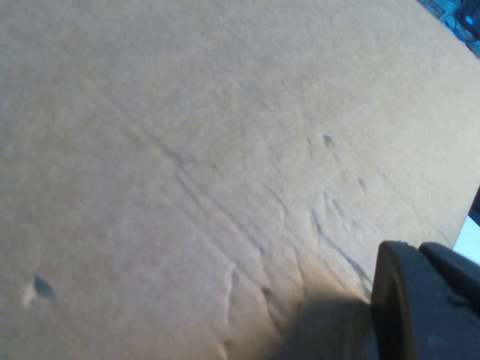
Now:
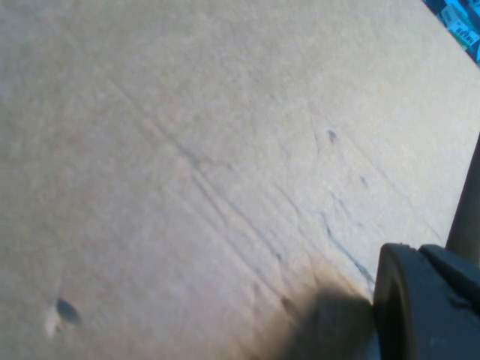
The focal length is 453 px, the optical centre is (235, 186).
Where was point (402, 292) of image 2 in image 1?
on the gripper
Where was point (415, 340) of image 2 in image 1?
on the gripper
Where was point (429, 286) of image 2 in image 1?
on the gripper
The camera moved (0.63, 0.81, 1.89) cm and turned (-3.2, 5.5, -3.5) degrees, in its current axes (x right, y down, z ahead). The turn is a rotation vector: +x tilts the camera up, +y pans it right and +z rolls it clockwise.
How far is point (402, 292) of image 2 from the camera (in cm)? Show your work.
Match in image 1: it moves with the camera, so can't triangulate
Depth ≈ 9.0 cm
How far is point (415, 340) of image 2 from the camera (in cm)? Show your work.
Match in image 1: it moves with the camera, so can't triangulate
Depth ≈ 7.4 cm
